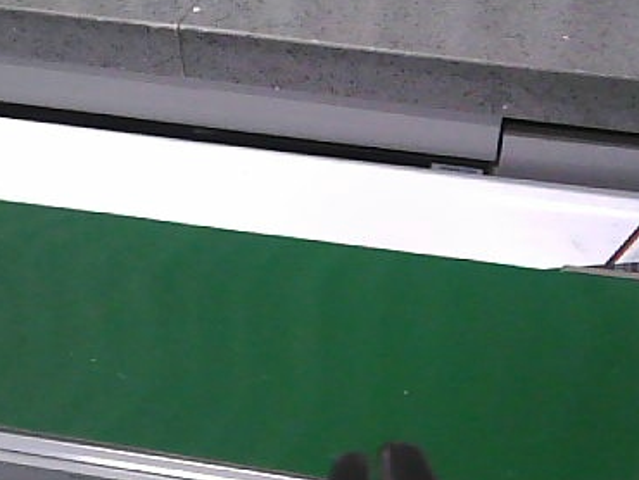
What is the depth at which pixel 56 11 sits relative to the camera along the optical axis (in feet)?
2.015

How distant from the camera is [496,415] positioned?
356 millimetres

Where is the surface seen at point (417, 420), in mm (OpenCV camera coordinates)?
(41, 76, 355)

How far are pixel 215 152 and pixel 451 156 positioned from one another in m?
0.176

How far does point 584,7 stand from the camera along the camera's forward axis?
615mm

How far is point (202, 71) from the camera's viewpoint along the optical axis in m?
0.607

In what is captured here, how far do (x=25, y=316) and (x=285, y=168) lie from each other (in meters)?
0.261

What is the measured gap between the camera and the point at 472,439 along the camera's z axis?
1.138 feet

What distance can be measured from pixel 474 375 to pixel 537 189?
261 millimetres

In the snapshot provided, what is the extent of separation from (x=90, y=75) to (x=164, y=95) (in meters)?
0.055

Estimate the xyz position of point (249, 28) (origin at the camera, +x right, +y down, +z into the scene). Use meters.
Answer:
(-0.047, -0.143, 0.591)

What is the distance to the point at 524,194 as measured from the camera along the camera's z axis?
1.955 ft

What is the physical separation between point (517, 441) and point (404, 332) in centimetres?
7.7

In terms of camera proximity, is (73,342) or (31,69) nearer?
(73,342)

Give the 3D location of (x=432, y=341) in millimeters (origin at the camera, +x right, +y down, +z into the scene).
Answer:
(53, 47, 391)

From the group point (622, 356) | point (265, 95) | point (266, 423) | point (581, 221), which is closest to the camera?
point (266, 423)

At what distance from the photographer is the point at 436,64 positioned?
22.05 inches

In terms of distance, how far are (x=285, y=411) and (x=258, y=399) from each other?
0.046 feet

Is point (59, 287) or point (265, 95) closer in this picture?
point (59, 287)

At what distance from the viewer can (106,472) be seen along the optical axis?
35.2 cm

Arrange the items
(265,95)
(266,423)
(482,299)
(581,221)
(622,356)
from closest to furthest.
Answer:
(266,423) → (622,356) → (482,299) → (581,221) → (265,95)

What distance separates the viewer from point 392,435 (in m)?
0.349

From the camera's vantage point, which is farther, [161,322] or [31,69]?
[31,69]
